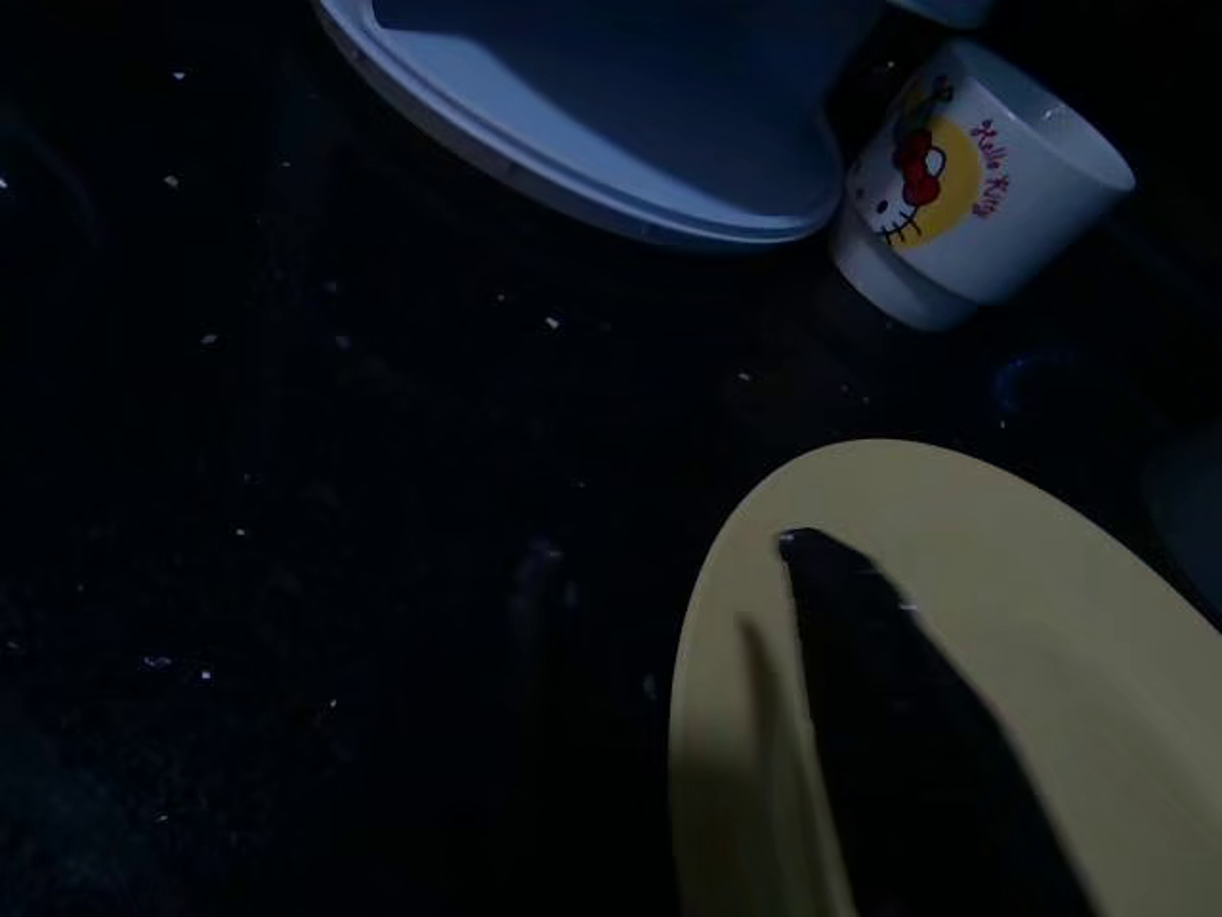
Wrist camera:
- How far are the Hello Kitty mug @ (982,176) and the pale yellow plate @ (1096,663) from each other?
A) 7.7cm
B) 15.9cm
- B
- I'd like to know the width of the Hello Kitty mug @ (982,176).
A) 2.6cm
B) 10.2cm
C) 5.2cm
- B
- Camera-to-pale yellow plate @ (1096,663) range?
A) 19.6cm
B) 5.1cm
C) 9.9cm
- A
